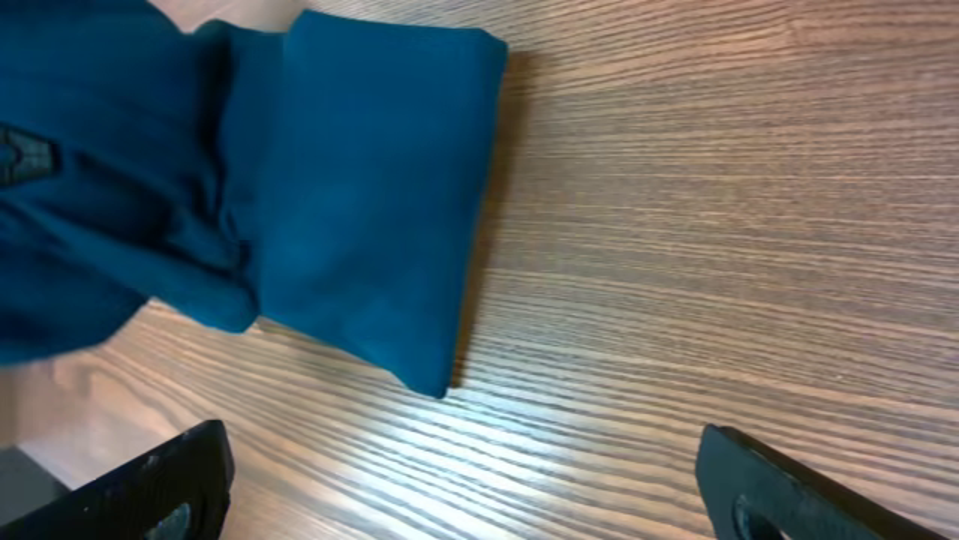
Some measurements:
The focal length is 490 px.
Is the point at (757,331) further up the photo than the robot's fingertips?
yes
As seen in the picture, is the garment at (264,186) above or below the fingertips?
above
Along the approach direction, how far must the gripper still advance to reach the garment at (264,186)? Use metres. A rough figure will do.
~0.21 metres
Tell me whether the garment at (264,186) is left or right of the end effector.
left
